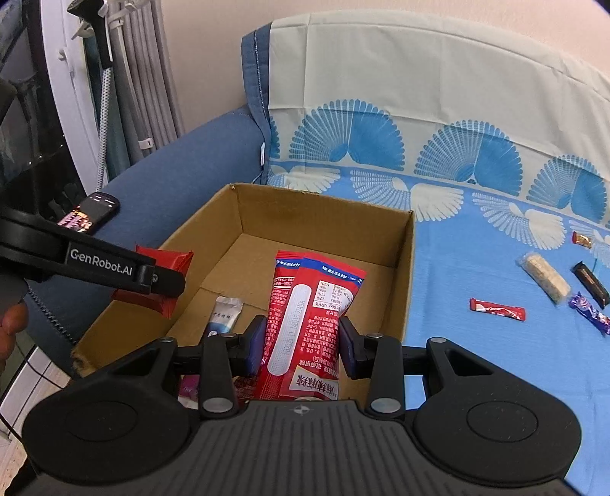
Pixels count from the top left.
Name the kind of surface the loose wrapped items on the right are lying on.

blue fabric cover

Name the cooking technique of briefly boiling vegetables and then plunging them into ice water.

blanching

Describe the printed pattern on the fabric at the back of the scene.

blue and white fan-like shapes

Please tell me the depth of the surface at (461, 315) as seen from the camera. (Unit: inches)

14.5 inches

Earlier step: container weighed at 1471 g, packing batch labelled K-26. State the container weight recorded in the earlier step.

1471 g

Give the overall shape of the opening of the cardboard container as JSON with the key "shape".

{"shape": "rectangular"}

